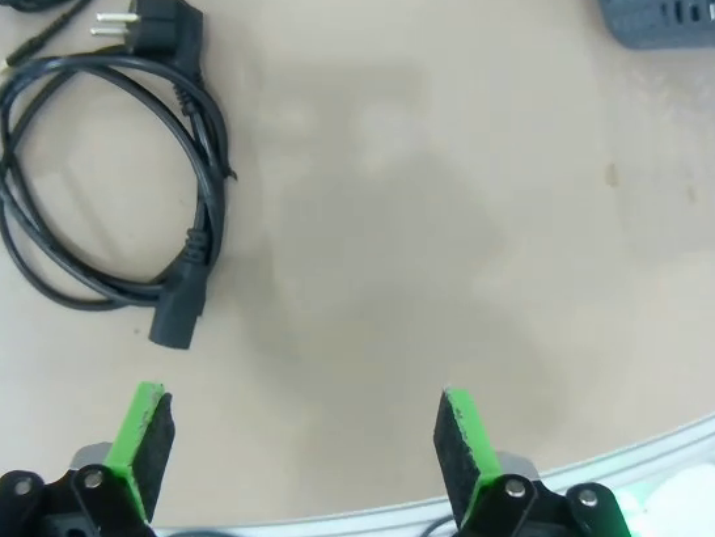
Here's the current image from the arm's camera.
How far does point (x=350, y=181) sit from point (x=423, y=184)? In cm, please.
roughly 3.7 centimeters

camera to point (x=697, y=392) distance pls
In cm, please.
It's roughly 26.8 centimeters from the lens.

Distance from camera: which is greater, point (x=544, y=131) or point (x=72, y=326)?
The farther one is point (x=72, y=326).

